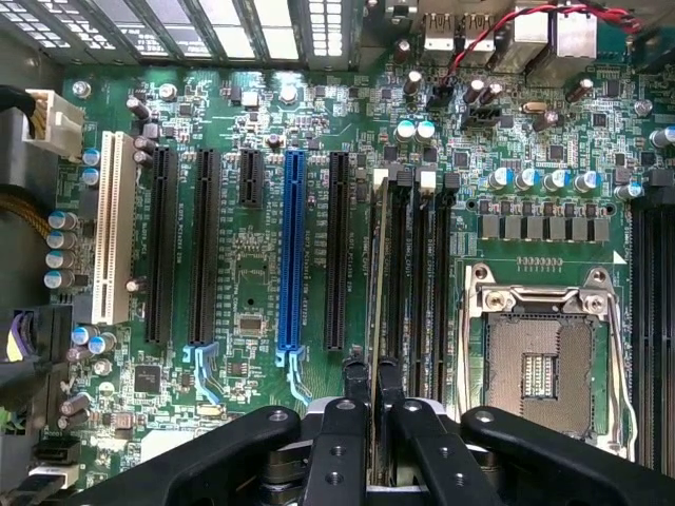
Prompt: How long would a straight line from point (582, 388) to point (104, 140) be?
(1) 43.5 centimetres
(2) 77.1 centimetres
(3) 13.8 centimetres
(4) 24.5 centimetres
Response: (4)

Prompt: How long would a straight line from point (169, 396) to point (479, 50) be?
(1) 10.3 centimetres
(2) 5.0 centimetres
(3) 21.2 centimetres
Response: (3)

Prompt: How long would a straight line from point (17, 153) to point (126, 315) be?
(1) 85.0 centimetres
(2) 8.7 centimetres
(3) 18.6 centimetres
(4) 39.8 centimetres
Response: (2)

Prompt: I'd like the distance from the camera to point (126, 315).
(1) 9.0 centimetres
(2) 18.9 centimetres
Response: (2)

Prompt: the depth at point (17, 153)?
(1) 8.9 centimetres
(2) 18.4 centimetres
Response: (2)

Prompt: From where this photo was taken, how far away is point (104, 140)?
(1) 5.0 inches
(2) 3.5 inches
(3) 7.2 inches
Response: (3)

